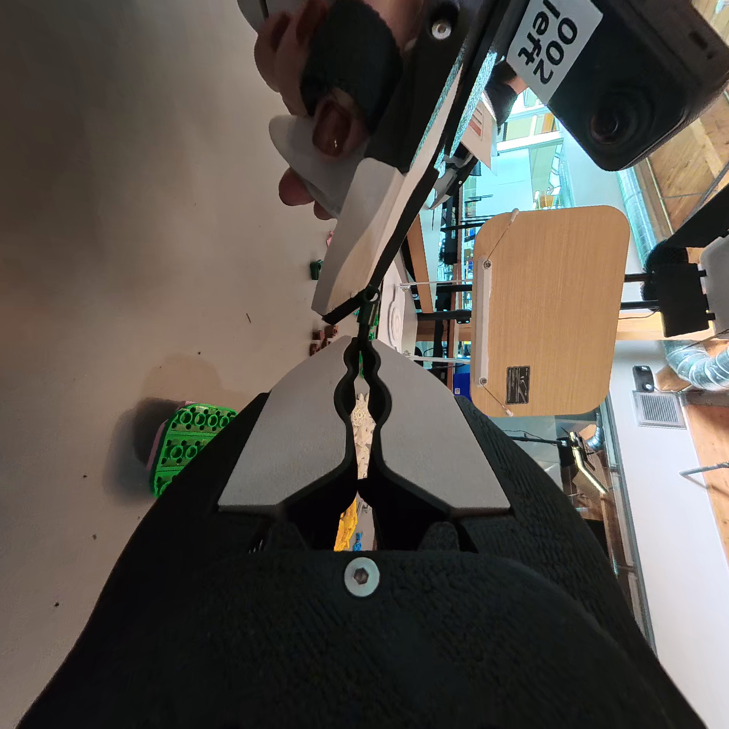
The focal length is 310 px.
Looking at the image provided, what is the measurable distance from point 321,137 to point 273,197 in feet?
0.467

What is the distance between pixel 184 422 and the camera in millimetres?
145

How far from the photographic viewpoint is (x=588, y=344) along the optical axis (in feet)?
1.686

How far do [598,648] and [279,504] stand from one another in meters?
0.056

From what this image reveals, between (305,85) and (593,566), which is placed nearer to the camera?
(593,566)

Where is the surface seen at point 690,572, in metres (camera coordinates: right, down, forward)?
(2.944, 1.881, 2.763)

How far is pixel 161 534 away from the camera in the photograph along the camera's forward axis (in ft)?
0.195

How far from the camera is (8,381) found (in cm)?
9.9

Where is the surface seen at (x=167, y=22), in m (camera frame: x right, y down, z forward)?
(-0.095, -0.165, 0.148)

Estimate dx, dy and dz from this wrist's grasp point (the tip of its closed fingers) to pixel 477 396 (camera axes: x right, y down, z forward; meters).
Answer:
(0.201, 0.066, 0.399)

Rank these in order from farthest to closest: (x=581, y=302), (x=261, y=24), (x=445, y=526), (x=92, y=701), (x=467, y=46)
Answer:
(x=581, y=302)
(x=261, y=24)
(x=467, y=46)
(x=445, y=526)
(x=92, y=701)

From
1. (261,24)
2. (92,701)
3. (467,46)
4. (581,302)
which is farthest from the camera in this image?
(581,302)

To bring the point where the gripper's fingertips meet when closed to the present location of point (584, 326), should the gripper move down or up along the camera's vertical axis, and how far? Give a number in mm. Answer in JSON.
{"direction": "up", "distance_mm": 55}

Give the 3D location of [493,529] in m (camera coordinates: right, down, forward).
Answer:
(0.026, 0.033, 0.061)

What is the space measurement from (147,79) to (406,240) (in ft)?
1.927

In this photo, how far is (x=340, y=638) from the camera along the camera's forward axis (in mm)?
43

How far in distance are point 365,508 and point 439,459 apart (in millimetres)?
416

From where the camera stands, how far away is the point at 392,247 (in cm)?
14.0

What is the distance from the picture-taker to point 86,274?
0.119m

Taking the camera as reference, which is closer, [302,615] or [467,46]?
[302,615]

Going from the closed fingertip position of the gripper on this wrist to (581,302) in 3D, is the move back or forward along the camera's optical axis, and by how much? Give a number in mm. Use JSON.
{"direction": "forward", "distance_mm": 353}

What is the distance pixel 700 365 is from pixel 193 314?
3674 mm

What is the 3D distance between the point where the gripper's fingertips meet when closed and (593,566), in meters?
0.108

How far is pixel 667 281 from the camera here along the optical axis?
686mm

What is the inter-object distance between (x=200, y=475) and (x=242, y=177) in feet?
0.651

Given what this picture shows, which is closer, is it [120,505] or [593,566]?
[593,566]

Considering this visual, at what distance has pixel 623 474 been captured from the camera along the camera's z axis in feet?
10.630
